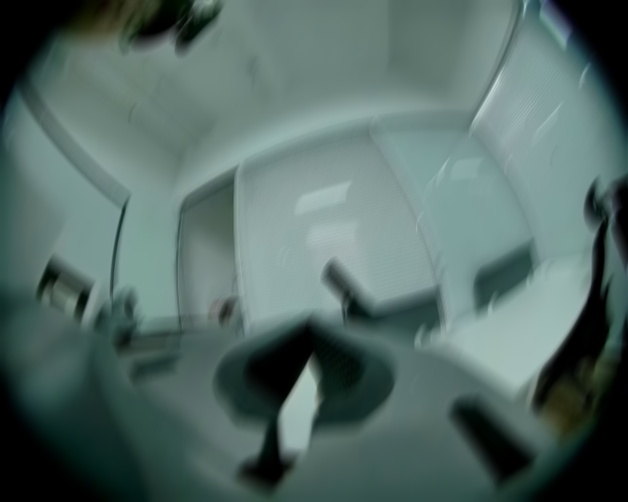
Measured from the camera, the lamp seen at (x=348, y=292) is 46.4 centimetres away.
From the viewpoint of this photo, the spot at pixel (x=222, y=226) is 188.1 centimetres away.
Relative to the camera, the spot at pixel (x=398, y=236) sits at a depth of 82.1 centimetres.
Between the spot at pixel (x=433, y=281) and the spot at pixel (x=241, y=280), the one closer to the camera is the spot at pixel (x=433, y=281).
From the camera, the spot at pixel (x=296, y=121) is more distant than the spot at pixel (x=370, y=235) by 30.0 centimetres.
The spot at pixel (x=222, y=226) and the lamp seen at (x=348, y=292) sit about 205.0 centimetres from each other.
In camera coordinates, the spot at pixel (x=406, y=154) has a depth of 87.8 centimetres.
